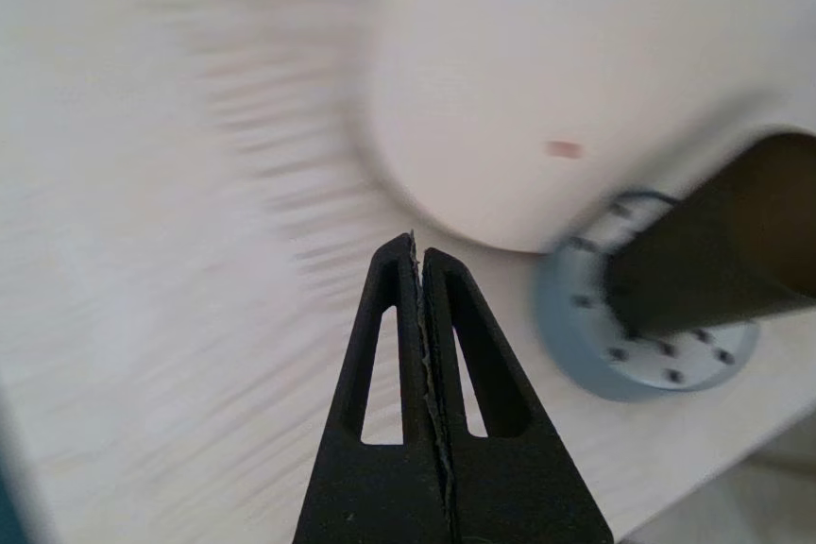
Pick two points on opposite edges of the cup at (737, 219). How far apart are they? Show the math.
True span: about 6.9 cm
Opposite edges: (725, 166), (759, 317)
Span in the image = sqrt((759 - 725)^2 + (317 - 166)^2) = 155 px
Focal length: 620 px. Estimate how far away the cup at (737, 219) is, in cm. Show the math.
Depth = focal length * true span / span in the image = 620 * 6.9 / 155 = 27.6 cm
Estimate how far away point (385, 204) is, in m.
0.41
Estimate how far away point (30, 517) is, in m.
0.33
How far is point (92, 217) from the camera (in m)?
0.38
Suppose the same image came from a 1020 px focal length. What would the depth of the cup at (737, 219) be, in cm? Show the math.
Depth = focal length * true span / span in the image = 1020 * 6.9 / 155 = 45.4 cm
